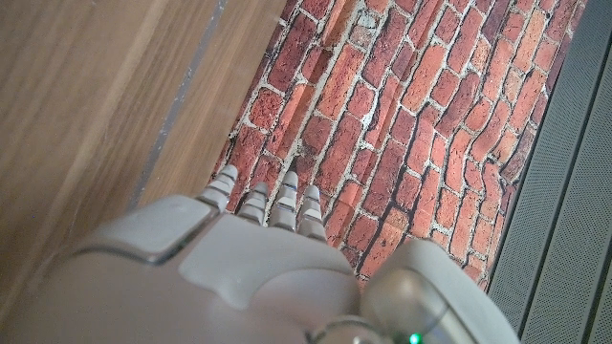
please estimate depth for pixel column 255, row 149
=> The camera is 50 centimetres from pixel column 255, row 149.
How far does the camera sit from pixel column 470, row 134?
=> The camera is 63 centimetres from pixel column 470, row 134.
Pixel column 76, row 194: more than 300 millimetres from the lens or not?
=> No.
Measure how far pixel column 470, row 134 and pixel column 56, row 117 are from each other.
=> Approximately 81 centimetres.
